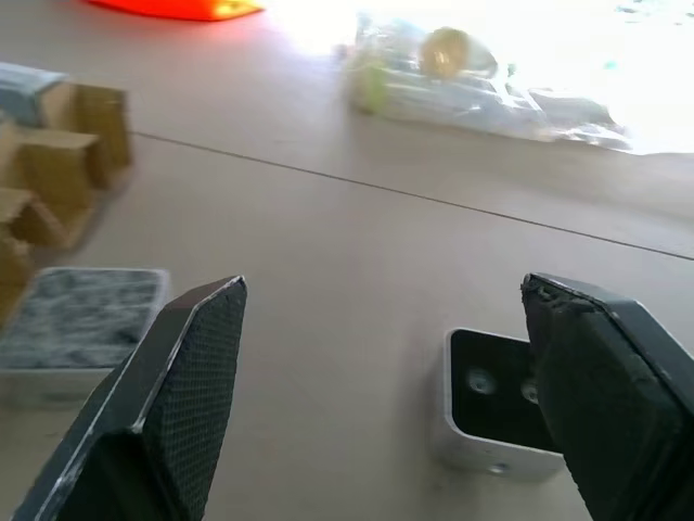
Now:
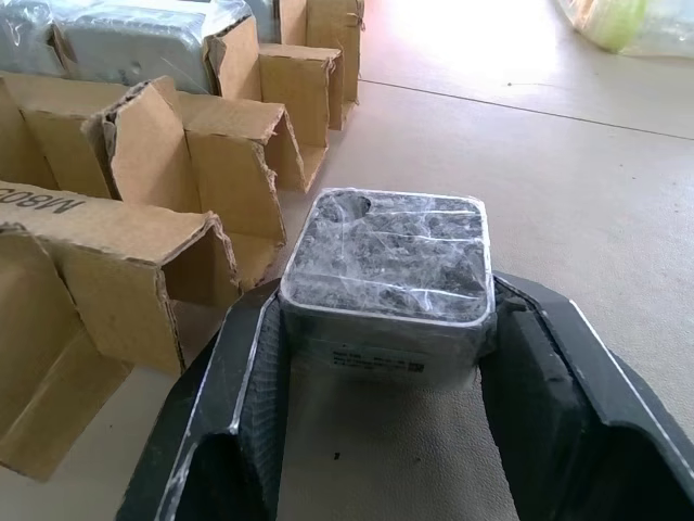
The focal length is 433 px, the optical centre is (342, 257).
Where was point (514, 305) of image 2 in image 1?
on the gripper
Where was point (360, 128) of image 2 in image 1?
[136, 186]
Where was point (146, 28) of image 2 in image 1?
out of view
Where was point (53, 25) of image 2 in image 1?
out of view
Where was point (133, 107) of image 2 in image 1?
out of view
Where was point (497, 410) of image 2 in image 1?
on the gripper
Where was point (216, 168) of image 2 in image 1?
out of view
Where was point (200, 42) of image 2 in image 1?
out of view
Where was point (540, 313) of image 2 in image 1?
on the gripper
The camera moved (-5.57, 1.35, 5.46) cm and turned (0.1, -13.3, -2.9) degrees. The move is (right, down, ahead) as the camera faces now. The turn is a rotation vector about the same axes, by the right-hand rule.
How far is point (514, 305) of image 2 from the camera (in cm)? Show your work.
In image 1: it moves with the camera, so can't triangulate
Depth: about 7.7 cm
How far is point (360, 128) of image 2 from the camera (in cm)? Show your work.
In image 1: (136, 186)
Lens distortion: small
Without the rotation = (136, 186) rotated by (-0.1, 13.3, 2.9) degrees = (252, 185)
Shift in x = 252 - 360 = -108 px
Pixels from centre = 252 - 342 = -90 px
Depth = (focal length * move right - pixels from centre * move ahead) / shift = (433 * (-5.57) - (-90) * 5.46) / (-108) = (-2411.81 - (-491.4)) / (-108) = -1920.41 / (-108) = 17.8 cm
